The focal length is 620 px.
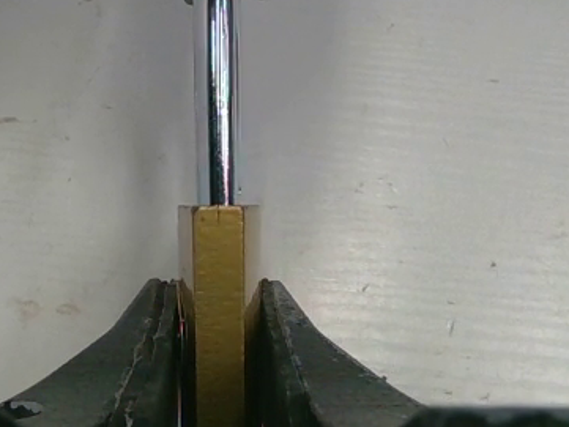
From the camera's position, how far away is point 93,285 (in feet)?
0.59

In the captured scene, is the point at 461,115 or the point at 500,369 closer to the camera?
the point at 500,369

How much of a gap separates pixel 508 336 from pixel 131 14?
0.527 ft

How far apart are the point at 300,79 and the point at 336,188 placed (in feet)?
0.13

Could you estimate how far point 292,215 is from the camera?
0.19m

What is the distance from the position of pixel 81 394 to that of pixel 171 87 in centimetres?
14.3

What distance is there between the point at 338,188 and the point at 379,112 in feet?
0.10

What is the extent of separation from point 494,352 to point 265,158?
8.6cm

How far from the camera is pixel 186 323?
115 mm

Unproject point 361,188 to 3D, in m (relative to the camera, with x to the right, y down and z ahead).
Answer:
(0.023, -0.008, 0.189)

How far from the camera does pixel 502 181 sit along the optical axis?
0.19 metres

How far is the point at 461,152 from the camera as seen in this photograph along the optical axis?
0.631 ft

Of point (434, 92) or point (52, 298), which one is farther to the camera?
point (434, 92)

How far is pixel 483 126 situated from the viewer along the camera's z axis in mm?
195

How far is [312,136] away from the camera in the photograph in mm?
196

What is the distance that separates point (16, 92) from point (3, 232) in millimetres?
52

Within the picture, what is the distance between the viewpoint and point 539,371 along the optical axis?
0.17 meters

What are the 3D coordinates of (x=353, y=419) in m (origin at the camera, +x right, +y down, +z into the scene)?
(0.008, 0.023, 0.070)

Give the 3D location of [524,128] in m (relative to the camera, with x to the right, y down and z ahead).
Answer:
(0.072, -0.026, 0.194)

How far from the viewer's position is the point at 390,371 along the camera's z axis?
169mm
